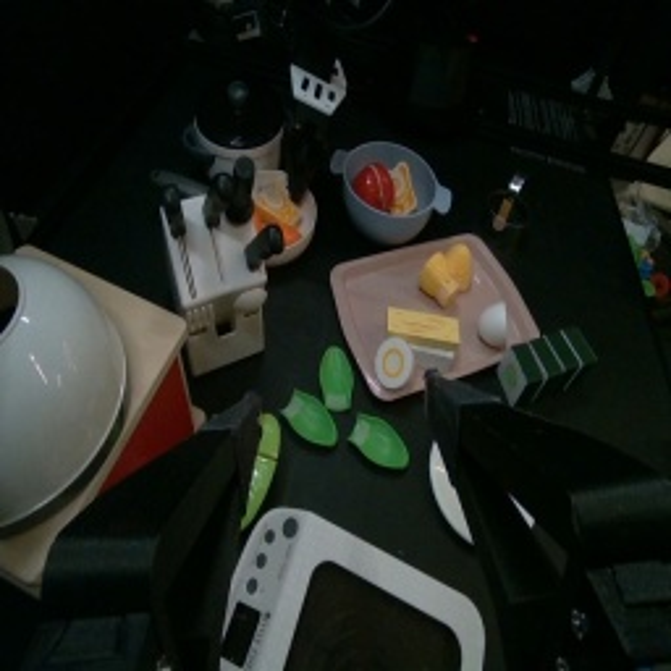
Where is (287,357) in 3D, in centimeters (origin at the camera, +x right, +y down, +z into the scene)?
(-5.2, 1.5, 42.7)

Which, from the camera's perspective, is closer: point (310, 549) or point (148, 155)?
point (310, 549)

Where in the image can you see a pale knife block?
(210, 263)

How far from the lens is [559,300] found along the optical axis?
52.5 centimetres

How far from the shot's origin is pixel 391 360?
0.412 meters

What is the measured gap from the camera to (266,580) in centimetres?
29.2

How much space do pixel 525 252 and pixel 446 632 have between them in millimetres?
414

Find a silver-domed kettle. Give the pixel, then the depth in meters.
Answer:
(53, 394), 0.198 meters

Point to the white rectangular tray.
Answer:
(355, 609)

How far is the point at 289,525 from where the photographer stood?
1.025 feet

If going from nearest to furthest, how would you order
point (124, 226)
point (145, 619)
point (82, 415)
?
point (145, 619) → point (82, 415) → point (124, 226)

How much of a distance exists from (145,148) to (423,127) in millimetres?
440

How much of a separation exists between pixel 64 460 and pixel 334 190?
44.3 centimetres

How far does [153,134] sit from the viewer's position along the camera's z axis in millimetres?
596

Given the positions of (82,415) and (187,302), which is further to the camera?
(187,302)

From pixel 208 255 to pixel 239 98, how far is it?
0.298m

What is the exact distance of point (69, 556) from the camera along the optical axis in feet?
0.229

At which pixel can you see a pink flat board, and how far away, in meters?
(499, 289), 0.516 meters

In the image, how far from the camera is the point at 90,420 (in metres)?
0.212

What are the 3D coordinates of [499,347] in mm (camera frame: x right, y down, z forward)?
(181, 7, 457)

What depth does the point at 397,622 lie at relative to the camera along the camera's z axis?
0.941ft
